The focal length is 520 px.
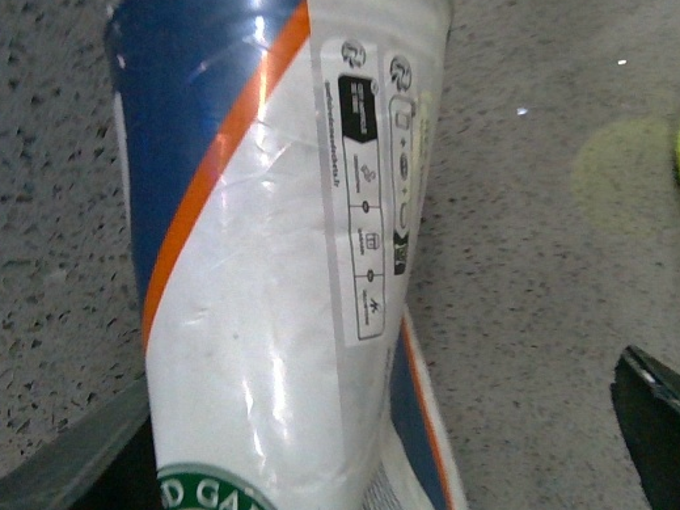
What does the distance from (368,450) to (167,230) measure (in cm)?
4.2

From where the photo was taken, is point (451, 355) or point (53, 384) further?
point (451, 355)

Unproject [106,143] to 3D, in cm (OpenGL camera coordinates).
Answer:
(-6.0, 2.9, -13.5)

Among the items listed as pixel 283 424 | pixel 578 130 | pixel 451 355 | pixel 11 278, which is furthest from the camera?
pixel 578 130

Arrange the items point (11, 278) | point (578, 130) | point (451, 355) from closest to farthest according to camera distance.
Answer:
point (11, 278) → point (451, 355) → point (578, 130)

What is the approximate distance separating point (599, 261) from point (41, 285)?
210mm

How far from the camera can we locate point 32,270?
126mm

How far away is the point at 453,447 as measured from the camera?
176 millimetres

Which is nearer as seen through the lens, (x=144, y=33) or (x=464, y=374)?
(x=144, y=33)

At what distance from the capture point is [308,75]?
0.069m

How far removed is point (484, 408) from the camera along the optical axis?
0.603 ft

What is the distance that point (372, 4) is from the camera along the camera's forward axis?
0.237 ft

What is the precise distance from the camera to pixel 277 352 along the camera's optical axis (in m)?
0.068

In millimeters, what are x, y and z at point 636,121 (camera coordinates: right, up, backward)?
(149, 67, -254)

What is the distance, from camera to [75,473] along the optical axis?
6.7 centimetres

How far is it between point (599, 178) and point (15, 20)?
226 millimetres

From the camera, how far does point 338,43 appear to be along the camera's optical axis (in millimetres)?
70

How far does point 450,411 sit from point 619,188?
0.463ft

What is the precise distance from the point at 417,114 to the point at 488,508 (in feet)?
0.499

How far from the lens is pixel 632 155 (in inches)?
9.78

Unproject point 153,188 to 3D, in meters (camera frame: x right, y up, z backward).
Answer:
(-0.025, 0.009, -0.071)

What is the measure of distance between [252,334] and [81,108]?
9.7 cm

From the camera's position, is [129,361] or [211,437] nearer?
[211,437]
